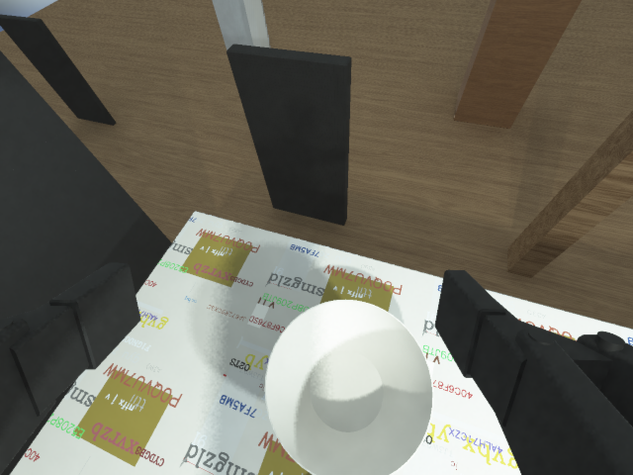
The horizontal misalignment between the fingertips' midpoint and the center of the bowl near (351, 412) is 24 mm.
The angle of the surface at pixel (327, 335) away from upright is 30 deg.
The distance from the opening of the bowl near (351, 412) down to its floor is 72 mm.
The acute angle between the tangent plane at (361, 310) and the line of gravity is 16 deg.
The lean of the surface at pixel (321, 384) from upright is 90 deg.
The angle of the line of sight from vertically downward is 33 deg.
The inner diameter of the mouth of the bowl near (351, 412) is 145 mm.
